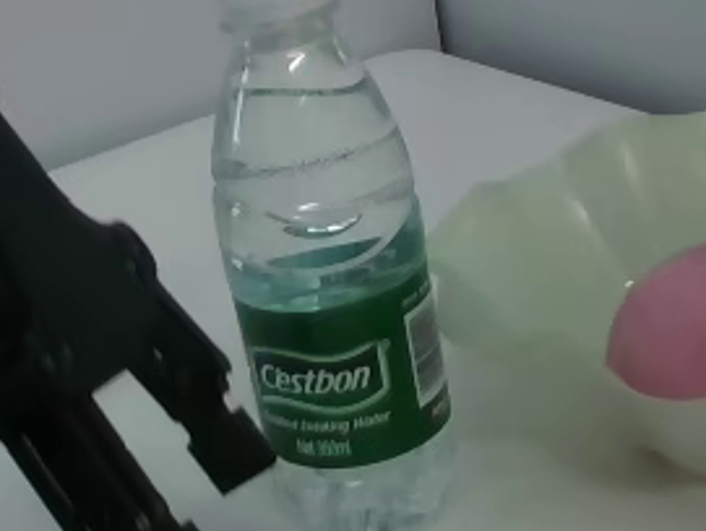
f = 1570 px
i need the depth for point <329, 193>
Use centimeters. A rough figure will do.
45cm.
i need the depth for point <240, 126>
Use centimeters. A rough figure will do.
45cm.
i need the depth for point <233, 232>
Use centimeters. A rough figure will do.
46cm.
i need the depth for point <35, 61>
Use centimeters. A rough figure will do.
88cm.
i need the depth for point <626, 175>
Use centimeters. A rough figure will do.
60cm.
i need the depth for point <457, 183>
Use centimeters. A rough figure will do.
75cm.
